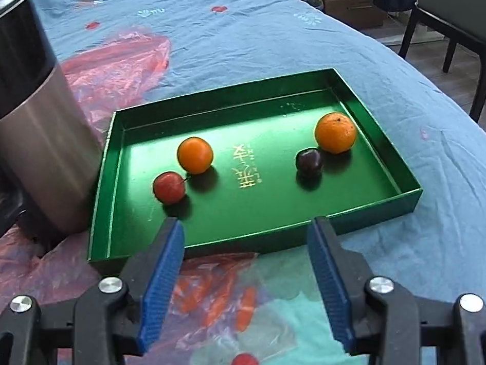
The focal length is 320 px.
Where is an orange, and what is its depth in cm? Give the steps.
Position in the image: (194, 154)
Opposite edges: (183, 141), (207, 170)
Apparent size = √((207 - 183)² + (170 - 141)²) = 38 px
Actual size ≈ 3.9 cm
Depth = focal length · actual size / apparent size = 320 · 3.9 / 38 = 32.8 cm
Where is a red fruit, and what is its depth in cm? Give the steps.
Position in the image: (168, 187)
Opposite edges: (165, 172), (173, 205)
Apparent size = √((173 - 165)² + (205 - 172)²) = 34 px
Actual size ≈ 3.2 cm
Depth = focal length · actual size / apparent size = 320 · 3.2 / 34 = 30.1 cm
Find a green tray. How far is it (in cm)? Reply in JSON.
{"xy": [388, 170], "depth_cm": 30.6}
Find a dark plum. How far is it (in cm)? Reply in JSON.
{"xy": [309, 162], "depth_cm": 30.4}
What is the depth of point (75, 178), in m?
0.28
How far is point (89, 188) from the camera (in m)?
0.30
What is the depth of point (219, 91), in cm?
40.2
